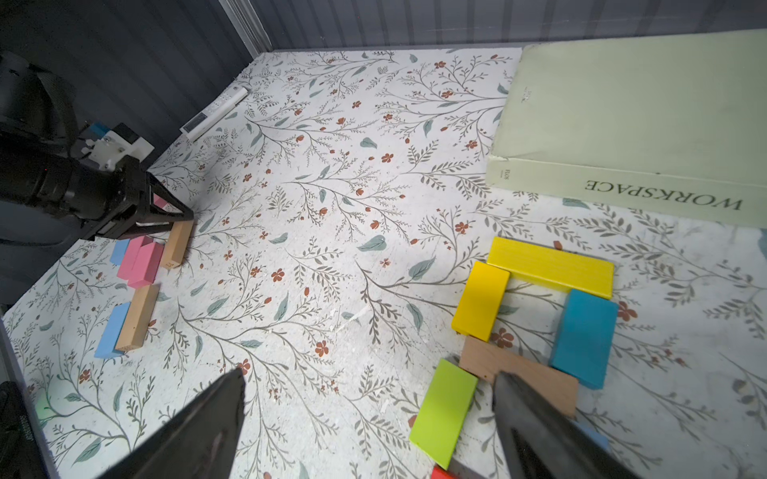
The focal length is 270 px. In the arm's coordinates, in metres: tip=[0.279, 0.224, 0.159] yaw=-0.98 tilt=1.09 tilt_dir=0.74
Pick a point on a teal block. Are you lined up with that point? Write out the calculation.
Teal block: at (587, 323)
Going straight down, the gripper lands at: (422, 413)
Error right in the picture ~ 0.127 m
Error up in the picture ~ 0.052 m
Picture right, in the arm's axes = (cos(yaw), sin(yaw)) = (cos(-0.98), sin(-0.98)) = (0.557, -0.830)
Picture up, in the arm's axes = (-sin(yaw), cos(yaw)) = (0.830, 0.557)
Move = error right * picture right + error up * picture up = 0.127 * (0.557, -0.830) + 0.052 * (0.830, 0.557) = (0.114, -0.076) m
Goal = tip + move = (0.279, 0.224) + (0.114, -0.076) = (0.393, 0.148) m
Distance to move = sqrt(0.114**2 + (-0.076)**2) = 0.137 m
Lined up (within 0.02 m)? 0.137 >= 0.02, so no
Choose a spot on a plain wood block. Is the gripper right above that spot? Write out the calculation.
Plain wood block: at (485, 360)
Going straight down, the gripper lands at: (422, 413)
Error right in the picture ~ 0.052 m
Error up in the picture ~ 0.033 m
Picture right, in the arm's axes = (cos(yaw), sin(yaw)) = (cos(-0.98), sin(-0.98)) = (0.557, -0.830)
Picture up, in the arm's axes = (-sin(yaw), cos(yaw)) = (0.830, 0.557)
Move = error right * picture right + error up * picture up = 0.052 * (0.557, -0.830) + 0.033 * (0.830, 0.557) = (0.056, -0.025) m
Goal = tip + move = (0.279, 0.224) + (0.056, -0.025) = (0.335, 0.199) m
Distance to move = sqrt(0.056**2 + (-0.025)**2) = 0.061 m
Lined up (within 0.02 m)? 0.061 >= 0.02, so no
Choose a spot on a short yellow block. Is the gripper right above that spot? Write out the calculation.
Short yellow block: at (472, 320)
Going straight down, the gripper lands at: (422, 413)
Error right in the picture ~ 0.048 m
Error up in the picture ~ 0.061 m
Picture right, in the arm's axes = (cos(yaw), sin(yaw)) = (cos(-0.98), sin(-0.98)) = (0.557, -0.830)
Picture up, in the arm's axes = (-sin(yaw), cos(yaw)) = (0.830, 0.557)
Move = error right * picture right + error up * picture up = 0.048 * (0.557, -0.830) + 0.061 * (0.830, 0.557) = (0.077, -0.006) m
Goal = tip + move = (0.279, 0.224) + (0.077, -0.006) = (0.356, 0.218) m
Distance to move = sqrt(0.077**2 + (-0.006)**2) = 0.077 m
Lined up (within 0.02 m)? 0.077 >= 0.02, so no
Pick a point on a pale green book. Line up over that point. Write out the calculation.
Pale green book: at (635, 120)
Going straight down, the gripper lands at: (422, 413)
Error right in the picture ~ 0.214 m
Error up in the picture ~ 0.204 m
Picture right, in the arm's axes = (cos(yaw), sin(yaw)) = (cos(-0.98), sin(-0.98)) = (0.557, -0.830)
Picture up, in the arm's axes = (-sin(yaw), cos(yaw)) = (0.830, 0.557)
Move = error right * picture right + error up * picture up = 0.214 * (0.557, -0.830) + 0.204 * (0.830, 0.557) = (0.289, -0.064) m
Goal = tip + move = (0.279, 0.224) + (0.289, -0.064) = (0.568, 0.160) m
Distance to move = sqrt(0.289**2 + (-0.064)**2) = 0.296 m
Already lined up (within 0.02 m)? 0.296 >= 0.02, so no
